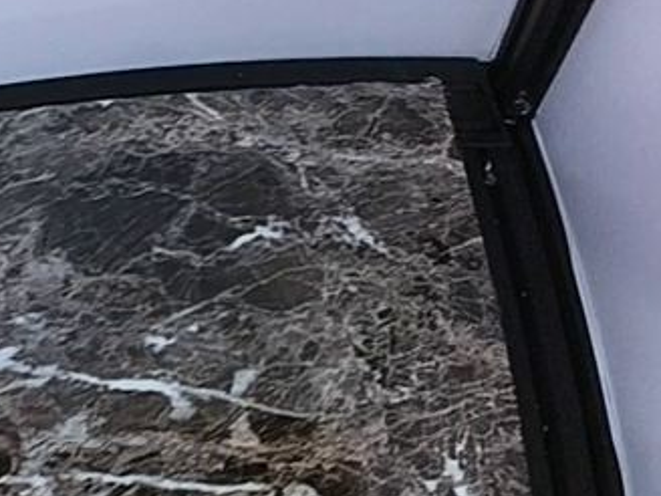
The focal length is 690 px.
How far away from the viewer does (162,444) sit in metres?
0.278

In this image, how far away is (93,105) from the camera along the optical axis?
356 mm

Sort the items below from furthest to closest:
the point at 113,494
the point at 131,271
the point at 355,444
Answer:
1. the point at 131,271
2. the point at 355,444
3. the point at 113,494

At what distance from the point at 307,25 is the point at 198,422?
233 millimetres

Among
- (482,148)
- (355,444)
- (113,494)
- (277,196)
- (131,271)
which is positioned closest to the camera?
(113,494)

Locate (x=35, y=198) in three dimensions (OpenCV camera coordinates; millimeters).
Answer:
(-148, -27, 325)

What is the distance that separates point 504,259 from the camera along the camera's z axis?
0.349 m

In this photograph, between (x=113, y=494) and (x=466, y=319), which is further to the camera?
(x=466, y=319)

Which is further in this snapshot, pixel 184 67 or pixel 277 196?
pixel 184 67

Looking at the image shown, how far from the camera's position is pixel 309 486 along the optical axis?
10.91 inches

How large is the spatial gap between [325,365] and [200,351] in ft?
0.183

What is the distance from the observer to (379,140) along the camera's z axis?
364 mm

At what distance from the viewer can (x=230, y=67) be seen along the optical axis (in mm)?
393

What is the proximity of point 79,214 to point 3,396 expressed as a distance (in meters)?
0.097

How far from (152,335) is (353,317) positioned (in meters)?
0.092

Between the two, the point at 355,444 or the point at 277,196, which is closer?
the point at 355,444

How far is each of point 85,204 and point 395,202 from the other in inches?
6.10

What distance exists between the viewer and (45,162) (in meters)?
0.336

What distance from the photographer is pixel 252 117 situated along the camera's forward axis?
362 mm

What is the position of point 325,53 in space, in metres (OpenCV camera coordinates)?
(-0.001, -0.118, 0.410)

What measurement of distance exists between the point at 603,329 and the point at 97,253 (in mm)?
277

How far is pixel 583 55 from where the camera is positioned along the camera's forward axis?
37.1 cm

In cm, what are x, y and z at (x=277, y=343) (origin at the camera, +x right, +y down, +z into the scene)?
(-2.4, 4.3, 30.5)
